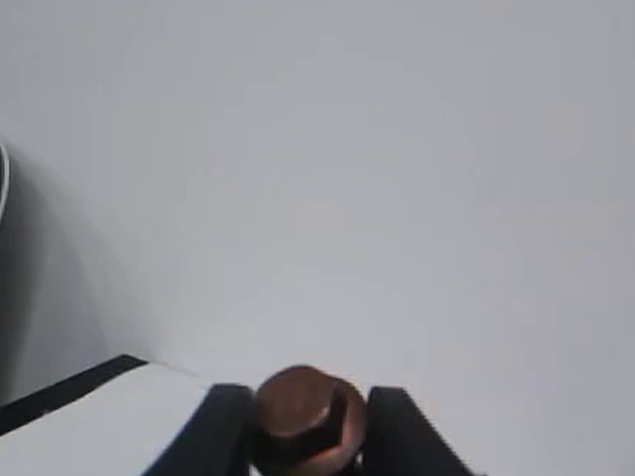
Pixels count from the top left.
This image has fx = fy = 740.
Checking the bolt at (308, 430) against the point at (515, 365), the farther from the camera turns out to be the point at (515, 365).
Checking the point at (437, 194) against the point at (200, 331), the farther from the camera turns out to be the point at (200, 331).
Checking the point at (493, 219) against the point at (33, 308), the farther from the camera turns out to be the point at (33, 308).
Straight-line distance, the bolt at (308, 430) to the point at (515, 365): 583 mm.
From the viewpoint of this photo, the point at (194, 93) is 762 mm away.
